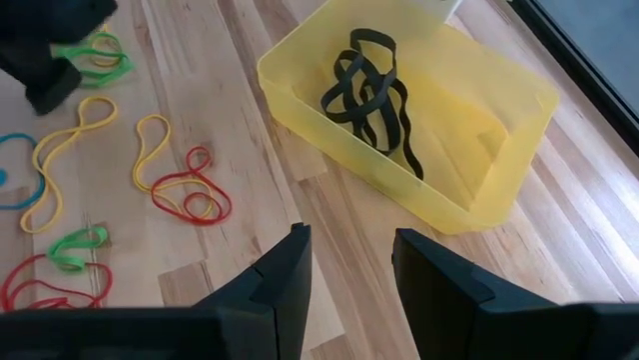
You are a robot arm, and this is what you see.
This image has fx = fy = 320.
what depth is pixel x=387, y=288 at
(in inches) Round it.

Estimated at 12 inches.

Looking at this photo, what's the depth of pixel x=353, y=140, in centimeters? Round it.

Close to 28 centimeters.

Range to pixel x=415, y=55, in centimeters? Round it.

I'd say 41 centimeters.

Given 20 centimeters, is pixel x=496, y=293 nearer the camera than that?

Yes

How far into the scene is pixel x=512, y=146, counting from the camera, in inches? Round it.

Around 15 inches.

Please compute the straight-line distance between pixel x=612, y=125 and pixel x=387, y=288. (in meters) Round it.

Close to 0.37 meters.

